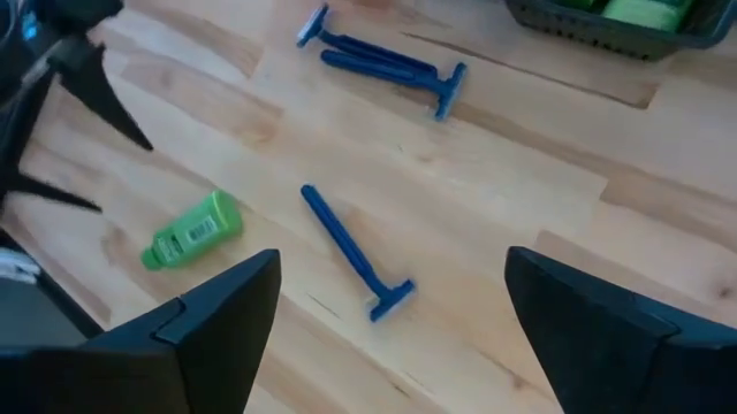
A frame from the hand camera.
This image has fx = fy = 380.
**Which of the image's two halves, left or right, should you print if you want the green bottle at pixel (211, 223) in the print?**
left

**Panning which way, right or left, would carry the green bottle at pixel (211, 223) out of view before it ever reaches the centre?**
right

